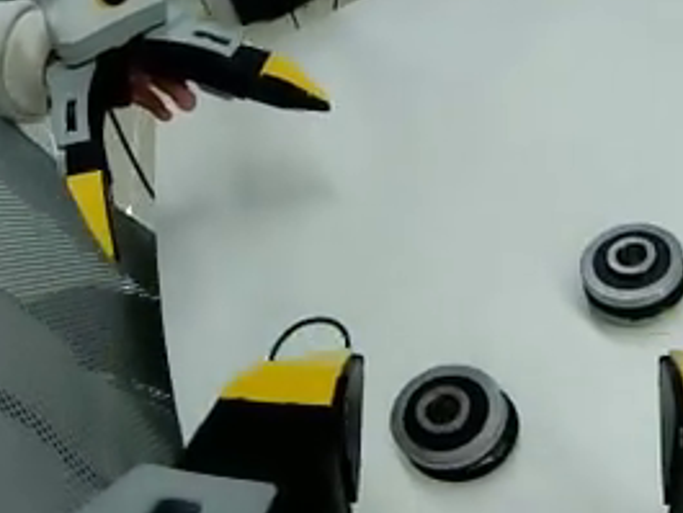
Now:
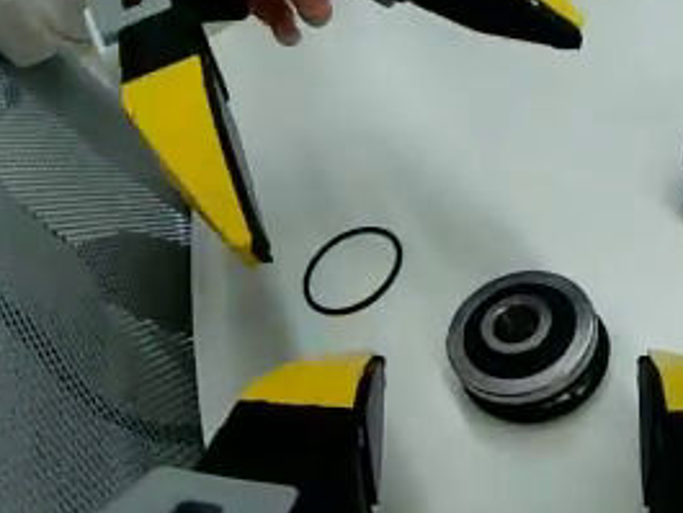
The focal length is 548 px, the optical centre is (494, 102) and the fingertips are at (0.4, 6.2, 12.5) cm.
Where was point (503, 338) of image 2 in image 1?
[434, 421]
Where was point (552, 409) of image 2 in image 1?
[477, 470]
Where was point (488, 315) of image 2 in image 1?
[421, 401]
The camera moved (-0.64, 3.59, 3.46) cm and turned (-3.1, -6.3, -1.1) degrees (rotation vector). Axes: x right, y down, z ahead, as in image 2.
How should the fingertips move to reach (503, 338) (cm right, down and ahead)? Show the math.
Same point in image 1: (434, 421)
Lens distortion: too large to triangulate
Depth: about 13.4 cm
Right of the camera: about 0.2 cm
Down from the camera: about 6.2 cm
Offset = (right, down, depth) - fingertips = (0.2, 6.2, 13.4) - (0.4, 6.2, 12.5) = (-0.2, 0.0, 0.9) cm
Between the fingers? maybe
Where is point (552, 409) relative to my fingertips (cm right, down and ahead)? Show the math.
Same point in image 1: (477, 470)
Lens distortion: too large to triangulate
Depth: about 12.3 cm
Right of the camera: about 1.5 cm
Down from the camera: about 7.8 cm
Offset = (right, down, depth) - fingertips = (1.5, 7.8, 12.3) - (0.4, 6.2, 12.5) = (1.1, 1.6, -0.2) cm
Between the fingers? maybe
